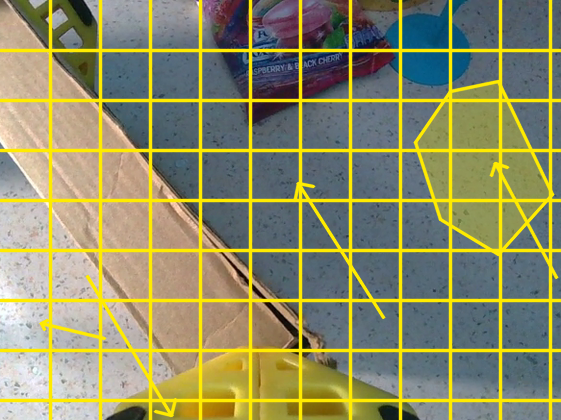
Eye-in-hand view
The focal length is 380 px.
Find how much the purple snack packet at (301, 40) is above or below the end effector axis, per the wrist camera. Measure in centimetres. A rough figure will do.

up by 7

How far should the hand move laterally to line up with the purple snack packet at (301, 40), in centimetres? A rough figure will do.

right by 3

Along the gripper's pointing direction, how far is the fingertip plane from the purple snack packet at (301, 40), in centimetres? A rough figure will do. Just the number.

25

